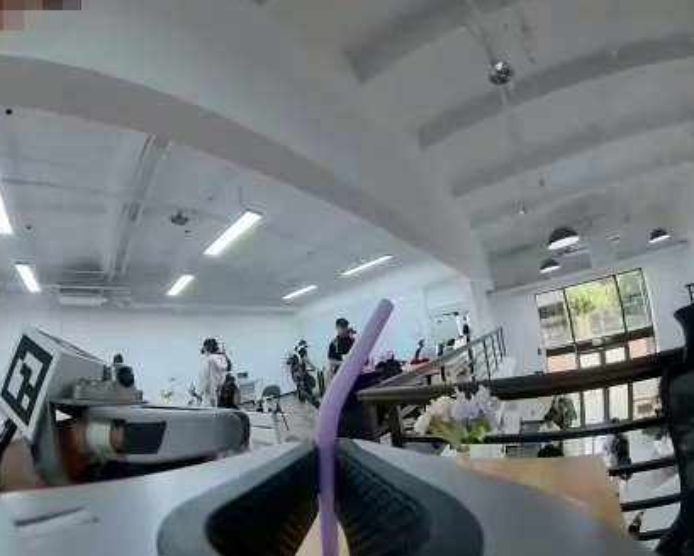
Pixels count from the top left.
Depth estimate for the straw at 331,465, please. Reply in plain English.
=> The straw at 331,465 has a depth from the camera of 3.4 inches.
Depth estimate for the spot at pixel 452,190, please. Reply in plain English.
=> The spot at pixel 452,190 has a depth from the camera of 176.1 inches.
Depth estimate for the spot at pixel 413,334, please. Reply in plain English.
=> The spot at pixel 413,334 has a depth from the camera of 225.5 inches.
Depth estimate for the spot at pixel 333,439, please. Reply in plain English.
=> The spot at pixel 333,439 has a depth from the camera of 3.5 inches.
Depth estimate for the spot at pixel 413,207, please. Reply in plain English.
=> The spot at pixel 413,207 has a depth from the camera of 96.3 inches.
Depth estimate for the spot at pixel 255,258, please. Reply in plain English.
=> The spot at pixel 255,258 has a depth from the camera of 230.1 inches.
